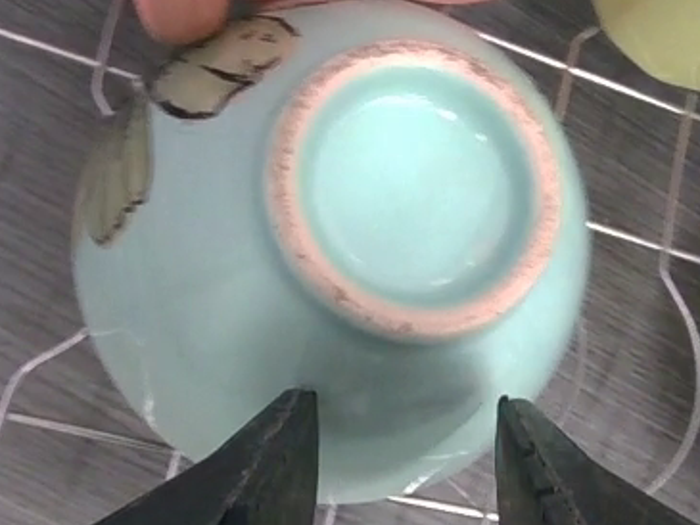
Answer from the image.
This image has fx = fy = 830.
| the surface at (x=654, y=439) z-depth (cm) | 26.4 |
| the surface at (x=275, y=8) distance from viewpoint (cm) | 16.9 |
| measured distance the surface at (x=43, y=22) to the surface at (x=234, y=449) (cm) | 17.4 |
